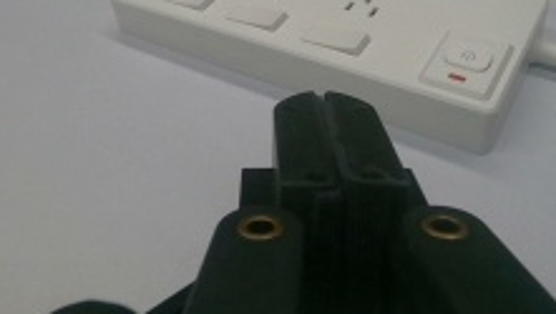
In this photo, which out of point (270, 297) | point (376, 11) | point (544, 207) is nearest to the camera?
point (270, 297)

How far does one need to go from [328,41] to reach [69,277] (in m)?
0.146

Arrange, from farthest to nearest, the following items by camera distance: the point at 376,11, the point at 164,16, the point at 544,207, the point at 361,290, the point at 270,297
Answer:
the point at 164,16 → the point at 376,11 → the point at 544,207 → the point at 361,290 → the point at 270,297

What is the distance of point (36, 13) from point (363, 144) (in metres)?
0.313

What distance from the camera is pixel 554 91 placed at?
0.252 meters

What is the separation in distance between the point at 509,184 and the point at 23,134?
0.222 metres

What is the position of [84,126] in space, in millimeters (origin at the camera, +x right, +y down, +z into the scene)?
(-95, -15, 265)

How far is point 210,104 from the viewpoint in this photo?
0.268 meters

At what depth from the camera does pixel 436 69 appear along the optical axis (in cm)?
22.8

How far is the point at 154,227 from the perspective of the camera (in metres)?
0.222

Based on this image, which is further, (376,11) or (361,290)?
(376,11)

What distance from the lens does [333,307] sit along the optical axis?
0.083 meters

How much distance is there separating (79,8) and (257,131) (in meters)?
0.168

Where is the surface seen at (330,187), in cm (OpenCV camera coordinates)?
(0.8, 0.4, 8.0)

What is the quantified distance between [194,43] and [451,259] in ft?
0.781

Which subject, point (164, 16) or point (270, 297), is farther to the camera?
point (164, 16)

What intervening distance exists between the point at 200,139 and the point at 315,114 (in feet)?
0.499

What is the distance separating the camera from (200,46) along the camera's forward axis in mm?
283

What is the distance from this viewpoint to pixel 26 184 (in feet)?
0.795

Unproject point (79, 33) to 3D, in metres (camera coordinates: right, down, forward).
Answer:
(-0.119, -0.074, 0.318)

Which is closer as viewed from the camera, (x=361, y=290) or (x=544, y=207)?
(x=361, y=290)

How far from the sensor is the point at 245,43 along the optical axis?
0.863ft

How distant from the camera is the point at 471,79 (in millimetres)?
223
